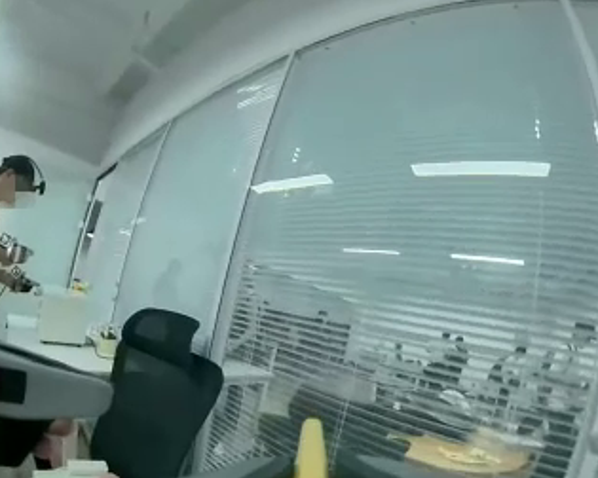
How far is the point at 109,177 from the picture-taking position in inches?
109.91

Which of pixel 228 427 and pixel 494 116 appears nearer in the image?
pixel 494 116

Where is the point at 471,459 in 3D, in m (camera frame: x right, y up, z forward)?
(0.350, -0.421, 0.398)

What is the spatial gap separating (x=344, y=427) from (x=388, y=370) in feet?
0.605

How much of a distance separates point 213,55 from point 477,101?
6.155 ft

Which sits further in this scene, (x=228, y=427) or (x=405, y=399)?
(x=228, y=427)

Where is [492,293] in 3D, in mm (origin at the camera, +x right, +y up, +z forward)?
(397, -93, 510)

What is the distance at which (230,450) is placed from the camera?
75.7cm

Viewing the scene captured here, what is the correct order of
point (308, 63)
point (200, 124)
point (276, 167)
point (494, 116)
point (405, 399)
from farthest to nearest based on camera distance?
1. point (200, 124)
2. point (308, 63)
3. point (276, 167)
4. point (494, 116)
5. point (405, 399)

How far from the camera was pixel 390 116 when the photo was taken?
836 millimetres

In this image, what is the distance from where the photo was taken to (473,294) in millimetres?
532

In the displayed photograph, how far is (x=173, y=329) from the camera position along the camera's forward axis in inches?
35.21

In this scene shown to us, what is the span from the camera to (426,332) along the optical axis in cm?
56.1

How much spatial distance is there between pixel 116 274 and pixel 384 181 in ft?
5.666

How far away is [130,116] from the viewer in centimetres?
292.1

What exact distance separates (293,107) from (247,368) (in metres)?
0.979

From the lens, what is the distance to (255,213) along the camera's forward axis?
40.55 inches

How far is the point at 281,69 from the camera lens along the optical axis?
1.293 meters

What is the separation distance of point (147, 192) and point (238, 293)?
4.033 ft

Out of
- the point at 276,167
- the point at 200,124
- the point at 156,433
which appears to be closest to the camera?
the point at 156,433

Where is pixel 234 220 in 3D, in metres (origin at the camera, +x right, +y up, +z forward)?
(-0.237, 0.070, 1.071)

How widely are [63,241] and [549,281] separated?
12.845 ft

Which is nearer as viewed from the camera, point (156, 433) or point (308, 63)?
point (156, 433)
